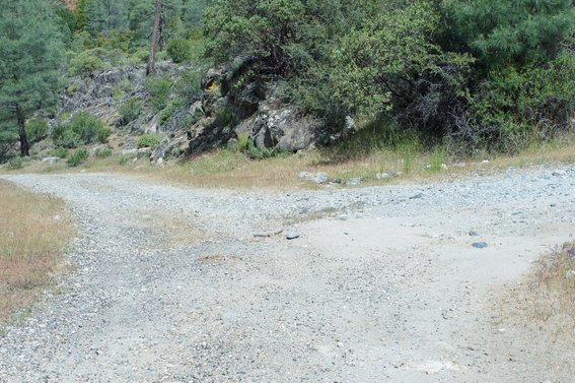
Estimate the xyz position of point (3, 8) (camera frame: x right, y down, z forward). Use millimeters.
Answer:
(-16638, -10707, 44067)

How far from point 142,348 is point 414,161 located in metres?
12.4

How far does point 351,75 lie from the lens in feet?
63.2

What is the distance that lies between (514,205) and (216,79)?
74.4 feet

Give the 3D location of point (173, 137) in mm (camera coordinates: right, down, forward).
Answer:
(-4864, -2305, 31902)

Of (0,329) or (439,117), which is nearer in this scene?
(0,329)

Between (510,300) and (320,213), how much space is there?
19.3ft

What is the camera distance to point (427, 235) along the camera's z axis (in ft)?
35.4

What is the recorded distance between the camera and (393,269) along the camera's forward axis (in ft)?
30.3

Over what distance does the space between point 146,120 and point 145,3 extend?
24.5 m

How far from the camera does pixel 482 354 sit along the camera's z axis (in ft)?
21.4

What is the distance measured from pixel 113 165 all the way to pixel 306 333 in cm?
2622

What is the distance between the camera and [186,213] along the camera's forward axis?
14.7 metres

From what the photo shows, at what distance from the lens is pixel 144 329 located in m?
7.63

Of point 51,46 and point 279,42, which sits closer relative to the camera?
point 279,42

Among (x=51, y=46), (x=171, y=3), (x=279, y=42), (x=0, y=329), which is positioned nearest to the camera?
(x=0, y=329)

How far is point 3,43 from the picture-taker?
41.1 meters

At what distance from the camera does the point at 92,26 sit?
7613 centimetres

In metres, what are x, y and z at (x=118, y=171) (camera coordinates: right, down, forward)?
(-6.52, -0.78, 28.77)

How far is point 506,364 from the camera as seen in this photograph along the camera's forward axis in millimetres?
6285

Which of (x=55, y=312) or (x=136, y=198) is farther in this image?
(x=136, y=198)

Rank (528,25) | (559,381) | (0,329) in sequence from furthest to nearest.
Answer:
(528,25) > (0,329) > (559,381)

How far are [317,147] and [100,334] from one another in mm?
15521
